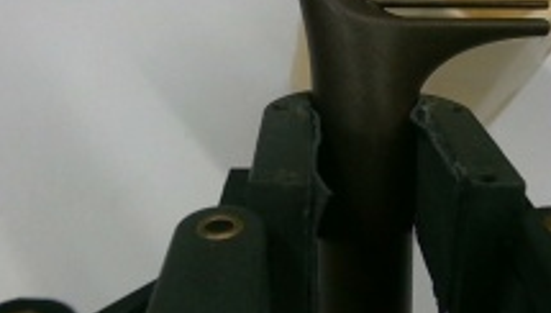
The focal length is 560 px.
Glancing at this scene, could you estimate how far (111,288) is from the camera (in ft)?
0.711

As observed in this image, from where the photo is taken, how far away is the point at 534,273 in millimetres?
62

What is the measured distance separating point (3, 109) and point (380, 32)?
21.4 centimetres

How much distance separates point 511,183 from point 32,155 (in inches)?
8.49

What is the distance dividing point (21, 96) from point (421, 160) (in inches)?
8.52

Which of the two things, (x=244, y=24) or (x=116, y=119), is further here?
(x=244, y=24)

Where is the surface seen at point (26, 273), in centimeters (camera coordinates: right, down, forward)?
(-9.1, 4.3, 21.7)

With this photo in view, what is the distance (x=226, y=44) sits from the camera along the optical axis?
0.906ft

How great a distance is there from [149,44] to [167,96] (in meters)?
0.031

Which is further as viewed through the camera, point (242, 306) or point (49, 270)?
point (49, 270)

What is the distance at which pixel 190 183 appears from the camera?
0.785 feet

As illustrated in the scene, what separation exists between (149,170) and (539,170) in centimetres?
17.9

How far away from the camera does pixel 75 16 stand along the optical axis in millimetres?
276

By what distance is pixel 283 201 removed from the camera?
70 millimetres

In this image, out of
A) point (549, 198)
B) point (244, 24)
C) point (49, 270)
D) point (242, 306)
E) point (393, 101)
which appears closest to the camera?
point (242, 306)

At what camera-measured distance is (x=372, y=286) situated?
9.0 centimetres

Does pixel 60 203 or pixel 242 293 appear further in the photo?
pixel 60 203

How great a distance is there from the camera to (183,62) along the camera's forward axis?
26.9cm

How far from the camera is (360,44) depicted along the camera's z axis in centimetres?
8.1

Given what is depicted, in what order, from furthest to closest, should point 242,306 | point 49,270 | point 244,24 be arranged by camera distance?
point 244,24 → point 49,270 → point 242,306

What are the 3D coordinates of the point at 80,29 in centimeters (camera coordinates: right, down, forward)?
(-9.4, -6.2, 27.2)

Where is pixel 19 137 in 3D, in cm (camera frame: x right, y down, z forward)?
(-10.7, -0.9, 24.3)

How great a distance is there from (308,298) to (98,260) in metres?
0.165
